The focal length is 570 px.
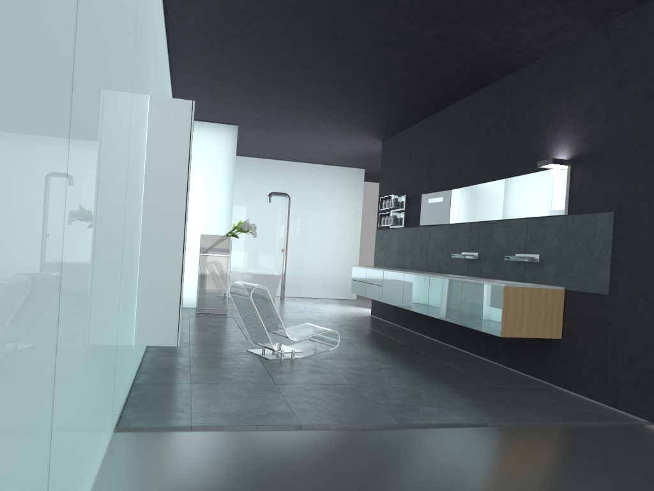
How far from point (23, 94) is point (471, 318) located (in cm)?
579

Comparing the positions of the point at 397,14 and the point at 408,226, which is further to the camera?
the point at 408,226

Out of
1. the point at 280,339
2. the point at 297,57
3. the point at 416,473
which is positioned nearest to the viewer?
the point at 416,473

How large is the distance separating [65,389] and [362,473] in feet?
6.32

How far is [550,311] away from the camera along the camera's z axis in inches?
238

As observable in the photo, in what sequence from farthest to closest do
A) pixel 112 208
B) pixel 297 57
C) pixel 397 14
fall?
pixel 297 57, pixel 397 14, pixel 112 208

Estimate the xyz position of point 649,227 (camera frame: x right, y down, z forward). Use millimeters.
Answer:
(2868, -272, 5040)

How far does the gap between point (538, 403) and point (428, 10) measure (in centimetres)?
400

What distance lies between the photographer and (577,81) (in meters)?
6.12

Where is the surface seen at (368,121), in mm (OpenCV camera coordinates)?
(781, -2539, 10577)

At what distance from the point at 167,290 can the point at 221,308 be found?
19.0ft

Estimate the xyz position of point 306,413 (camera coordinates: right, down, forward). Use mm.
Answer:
(-165, 1238, 4514)

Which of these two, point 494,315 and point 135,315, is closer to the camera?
point 135,315

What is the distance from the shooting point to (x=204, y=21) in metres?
6.35

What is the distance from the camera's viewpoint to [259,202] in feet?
51.0

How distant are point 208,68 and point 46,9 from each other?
22.6ft

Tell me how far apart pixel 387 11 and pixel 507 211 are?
9.63 ft

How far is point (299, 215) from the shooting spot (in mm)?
15819

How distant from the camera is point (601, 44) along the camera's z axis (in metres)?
5.79

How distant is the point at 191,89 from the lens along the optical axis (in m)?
9.14

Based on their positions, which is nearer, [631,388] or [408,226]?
[631,388]

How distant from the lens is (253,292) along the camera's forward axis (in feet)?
22.7

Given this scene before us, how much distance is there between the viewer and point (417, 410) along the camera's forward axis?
4.82 metres
